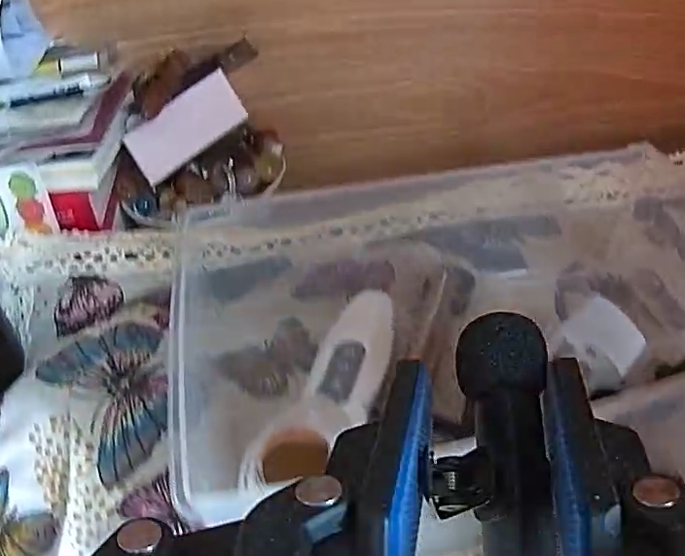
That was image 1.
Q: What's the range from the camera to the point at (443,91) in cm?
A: about 41.3 centimeters
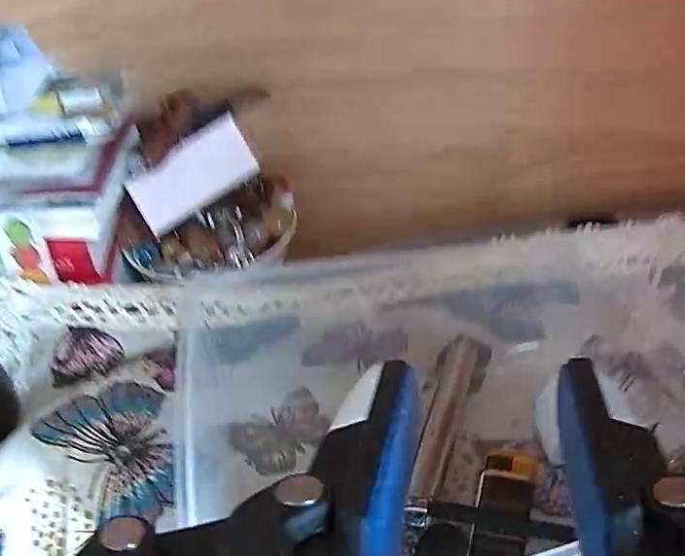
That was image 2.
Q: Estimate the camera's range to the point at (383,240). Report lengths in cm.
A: about 43.6 centimeters
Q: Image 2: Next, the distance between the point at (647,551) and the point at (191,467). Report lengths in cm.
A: about 15.0 centimeters
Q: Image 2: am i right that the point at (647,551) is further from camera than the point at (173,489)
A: no
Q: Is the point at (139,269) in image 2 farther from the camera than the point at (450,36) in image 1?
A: no
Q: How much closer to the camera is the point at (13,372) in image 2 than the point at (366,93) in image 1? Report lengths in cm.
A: 10.1 centimeters
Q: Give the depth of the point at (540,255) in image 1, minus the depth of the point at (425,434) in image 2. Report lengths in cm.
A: 7.4 centimeters
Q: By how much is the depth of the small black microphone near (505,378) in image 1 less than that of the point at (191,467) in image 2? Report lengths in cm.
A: 7.0 centimeters
